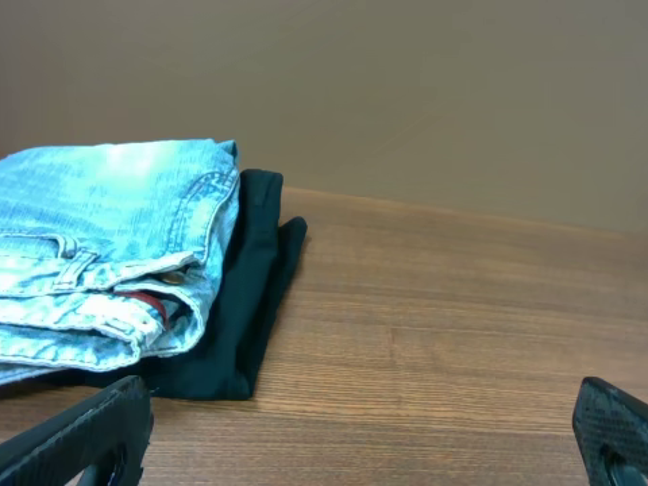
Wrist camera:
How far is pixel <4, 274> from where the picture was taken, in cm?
I'd estimate 28.9cm.
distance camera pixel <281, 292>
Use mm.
It's 395mm away.
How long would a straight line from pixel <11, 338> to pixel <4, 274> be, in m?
roughly 0.049m
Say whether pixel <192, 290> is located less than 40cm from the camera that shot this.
Yes.
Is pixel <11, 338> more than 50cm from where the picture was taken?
No.
